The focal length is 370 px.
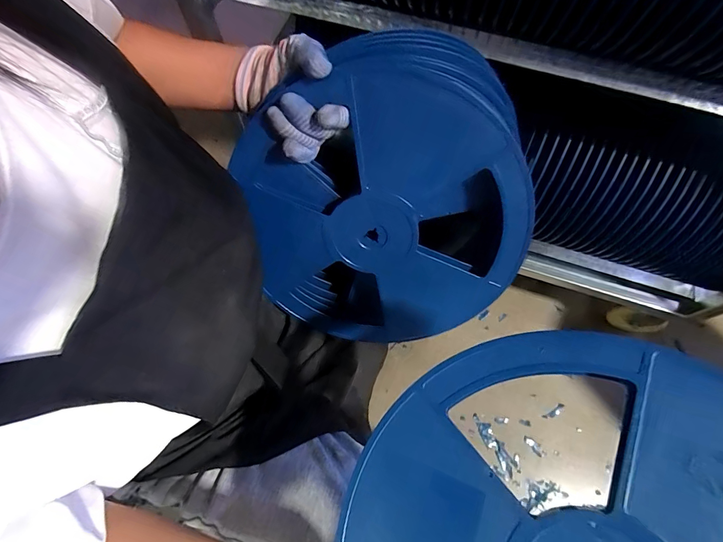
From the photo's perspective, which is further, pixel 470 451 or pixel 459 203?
pixel 459 203

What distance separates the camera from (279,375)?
16.30 inches

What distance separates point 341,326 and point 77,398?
0.314m

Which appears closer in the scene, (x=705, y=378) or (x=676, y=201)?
(x=705, y=378)

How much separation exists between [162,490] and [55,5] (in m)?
0.463

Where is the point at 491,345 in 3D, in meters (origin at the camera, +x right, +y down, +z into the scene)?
(0.101, 0.058, 0.291)

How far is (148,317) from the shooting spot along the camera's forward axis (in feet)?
0.806

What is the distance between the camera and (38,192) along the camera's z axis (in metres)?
0.198

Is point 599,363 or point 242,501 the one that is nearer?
point 599,363

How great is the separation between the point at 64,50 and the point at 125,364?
181mm

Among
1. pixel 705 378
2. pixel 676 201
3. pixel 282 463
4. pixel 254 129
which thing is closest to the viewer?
pixel 705 378

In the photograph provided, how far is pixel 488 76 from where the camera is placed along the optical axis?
0.349 metres

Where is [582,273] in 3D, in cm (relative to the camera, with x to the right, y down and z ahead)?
(46.6, 0.6, 78.6)

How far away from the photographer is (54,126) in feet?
0.656

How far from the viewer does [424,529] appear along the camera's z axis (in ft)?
0.852

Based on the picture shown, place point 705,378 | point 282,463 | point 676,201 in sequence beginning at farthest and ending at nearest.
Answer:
point 676,201
point 282,463
point 705,378

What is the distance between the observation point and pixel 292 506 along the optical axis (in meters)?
0.395

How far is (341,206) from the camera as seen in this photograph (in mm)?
392

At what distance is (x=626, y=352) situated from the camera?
0.848 ft

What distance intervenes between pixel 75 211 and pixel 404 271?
305 mm

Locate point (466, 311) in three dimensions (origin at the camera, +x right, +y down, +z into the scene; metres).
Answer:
(0.126, 0.048, 0.446)

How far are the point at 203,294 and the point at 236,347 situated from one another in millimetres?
71

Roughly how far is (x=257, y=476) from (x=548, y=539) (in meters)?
0.297
